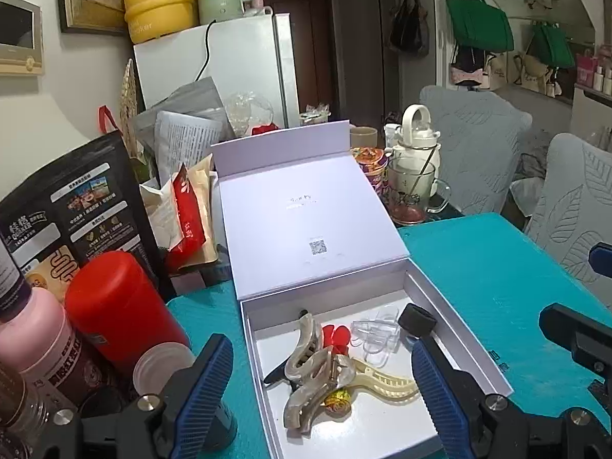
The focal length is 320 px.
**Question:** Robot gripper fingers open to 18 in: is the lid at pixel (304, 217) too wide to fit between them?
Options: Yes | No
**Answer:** No

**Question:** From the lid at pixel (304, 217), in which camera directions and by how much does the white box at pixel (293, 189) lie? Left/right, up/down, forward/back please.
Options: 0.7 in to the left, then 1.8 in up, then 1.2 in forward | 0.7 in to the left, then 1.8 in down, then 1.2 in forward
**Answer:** 0.7 in to the left, then 1.8 in up, then 1.2 in forward

